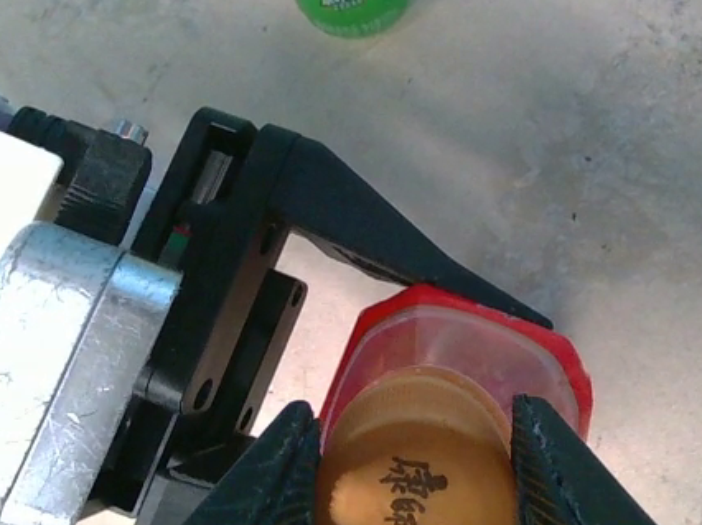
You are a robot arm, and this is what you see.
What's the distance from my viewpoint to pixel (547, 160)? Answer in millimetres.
319

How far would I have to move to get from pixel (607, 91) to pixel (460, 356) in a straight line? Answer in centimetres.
23.1

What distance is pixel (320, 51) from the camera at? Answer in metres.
0.364

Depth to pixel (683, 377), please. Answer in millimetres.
286

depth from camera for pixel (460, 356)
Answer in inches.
5.7

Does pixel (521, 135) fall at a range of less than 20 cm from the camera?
No.

